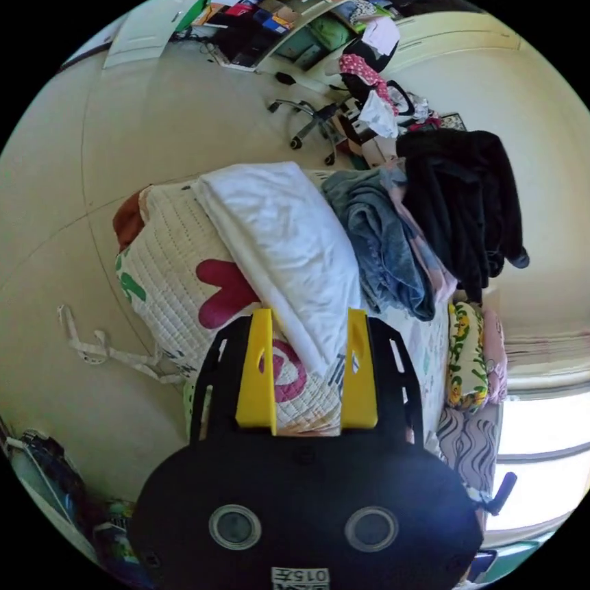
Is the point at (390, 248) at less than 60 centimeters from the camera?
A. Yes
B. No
A.
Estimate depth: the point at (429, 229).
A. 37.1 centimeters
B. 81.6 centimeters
A.
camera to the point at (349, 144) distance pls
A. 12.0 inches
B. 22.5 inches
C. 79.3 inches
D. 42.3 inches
C.
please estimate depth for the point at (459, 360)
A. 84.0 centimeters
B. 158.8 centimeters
B.
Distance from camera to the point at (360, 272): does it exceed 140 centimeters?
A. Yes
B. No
B.
